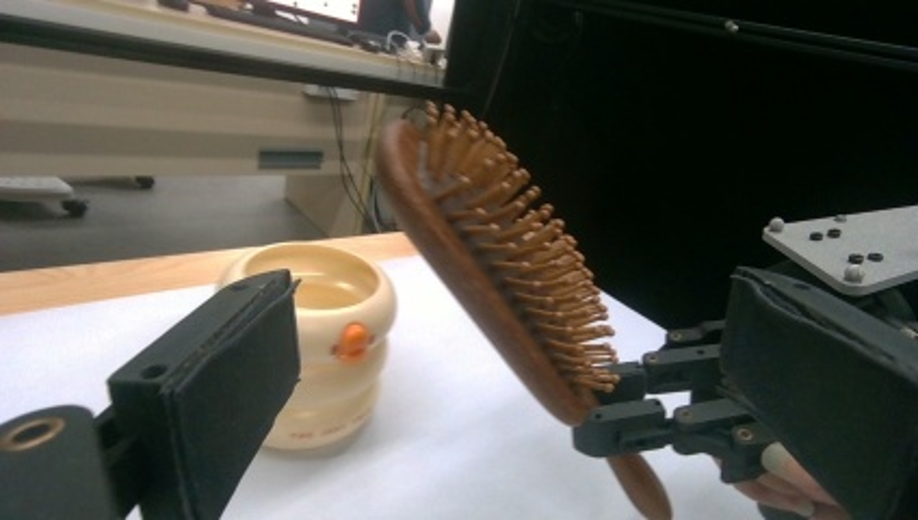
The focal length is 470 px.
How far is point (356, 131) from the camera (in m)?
1.593
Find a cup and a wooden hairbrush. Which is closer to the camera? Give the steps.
Cup: at (345, 293), depth ≈ 29.9 cm
Wooden hairbrush: at (499, 250), depth ≈ 15.3 cm
Depths: 15.3 < 29.9
Closer to the camera: wooden hairbrush
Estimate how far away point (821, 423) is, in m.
0.072
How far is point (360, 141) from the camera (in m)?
1.629
